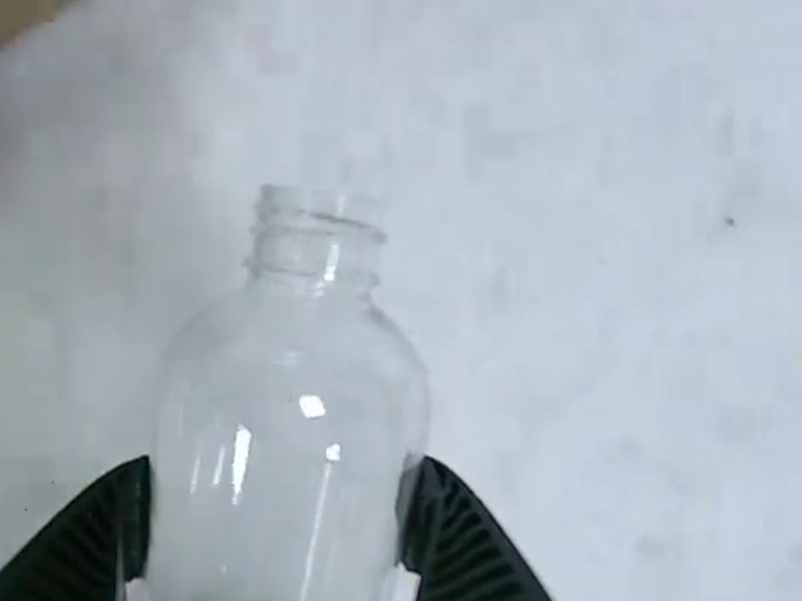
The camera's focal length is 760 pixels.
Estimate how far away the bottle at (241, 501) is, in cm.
13.3
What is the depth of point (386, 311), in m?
0.178
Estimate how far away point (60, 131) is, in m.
0.171
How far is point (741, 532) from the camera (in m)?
0.189
